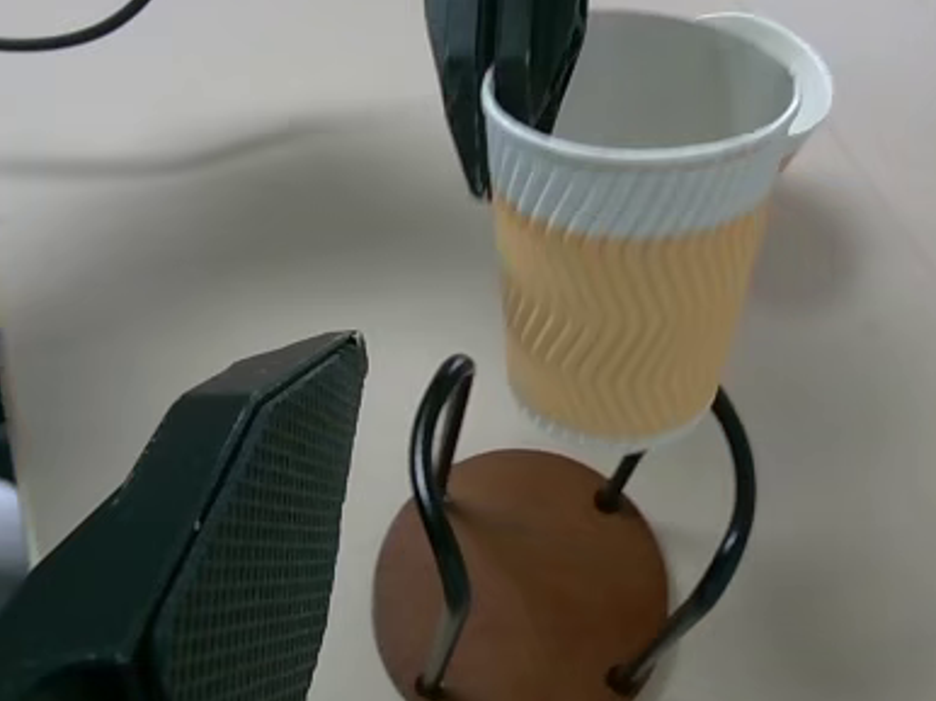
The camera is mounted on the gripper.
- gripper opening for the paper cup seen at (x=629, y=212): 2.3 in
- the paper cup seen at (x=629, y=212) observed depth: 7.3 in
- the paper cup seen at (x=629, y=212) end-to-end length: 4.1 in
